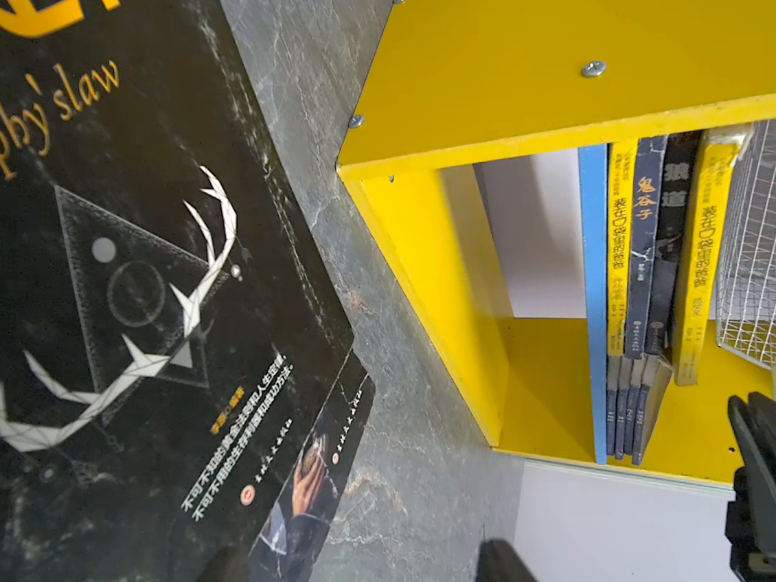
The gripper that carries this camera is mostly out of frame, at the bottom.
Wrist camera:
From the fingertips, how far forward (along the gripper axis) is the yellow book at x=725, y=140? (Unit: m) -> 0.165 m
Alignment to the yellow book at x=725, y=140, two components please: lateral and vertical. (Unit: m) -> right: 0.177 m and up: 0.056 m
